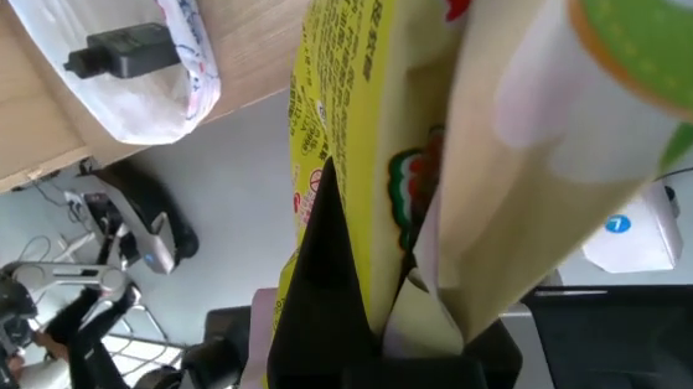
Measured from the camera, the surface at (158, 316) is 8.9 feet away.
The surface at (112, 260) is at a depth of 6.1 feet.
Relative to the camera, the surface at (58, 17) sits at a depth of 1.6 feet.
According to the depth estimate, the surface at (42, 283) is 5.2 feet from the camera.
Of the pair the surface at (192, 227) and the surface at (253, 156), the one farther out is the surface at (192, 227).
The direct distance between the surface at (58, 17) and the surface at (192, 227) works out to 5.3 feet.
